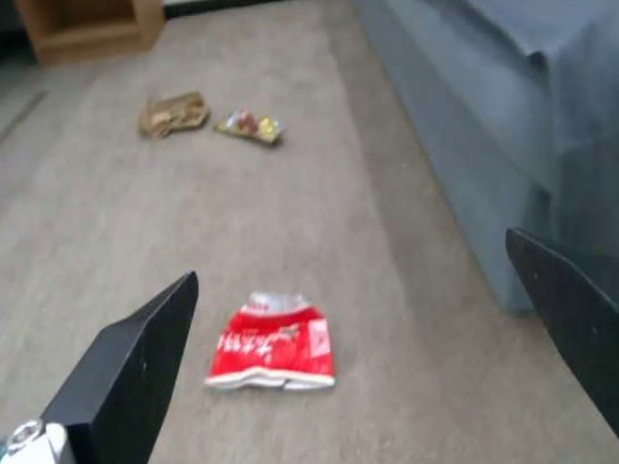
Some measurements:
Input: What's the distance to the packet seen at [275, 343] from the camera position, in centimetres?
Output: 52.5 cm.
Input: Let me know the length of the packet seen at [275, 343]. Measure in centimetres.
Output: 15.2 cm.
